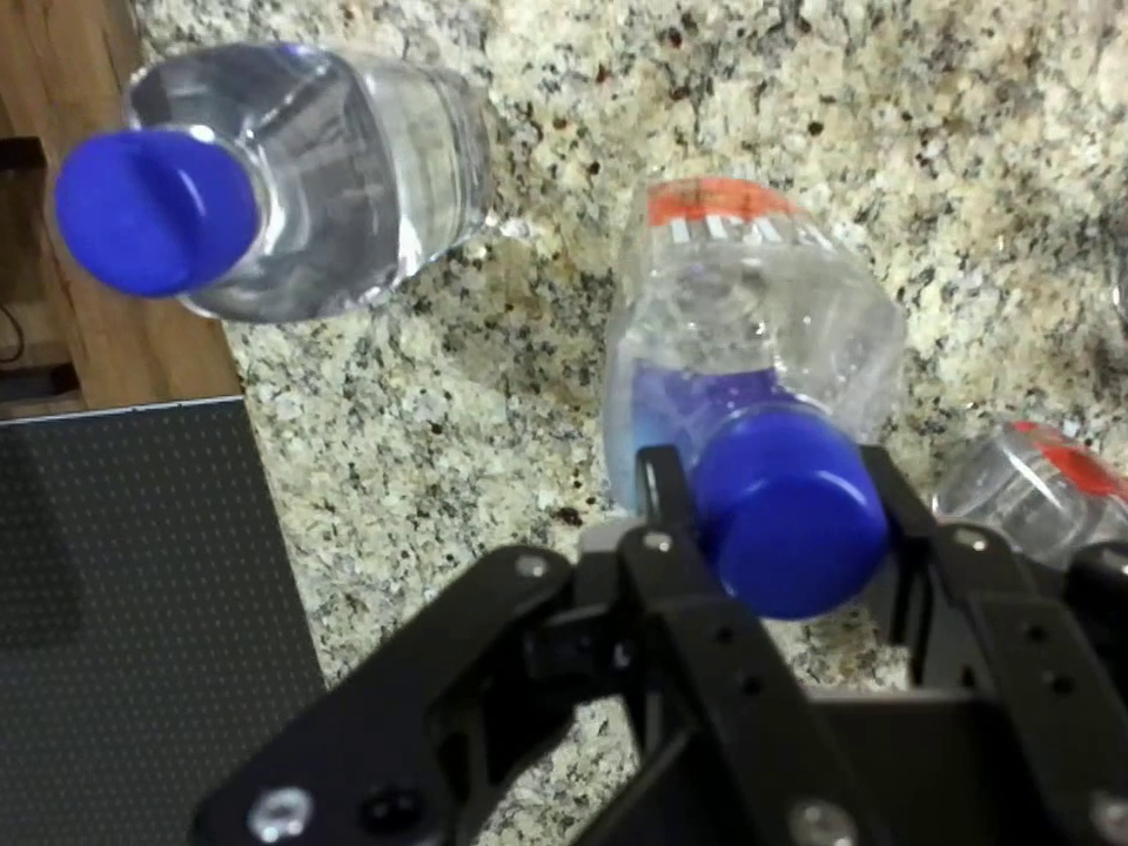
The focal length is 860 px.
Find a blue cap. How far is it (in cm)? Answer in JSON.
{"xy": [156, 203], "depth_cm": 15.4}
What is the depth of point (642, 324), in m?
0.170
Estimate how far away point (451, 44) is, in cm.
31.1
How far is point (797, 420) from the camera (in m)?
0.144
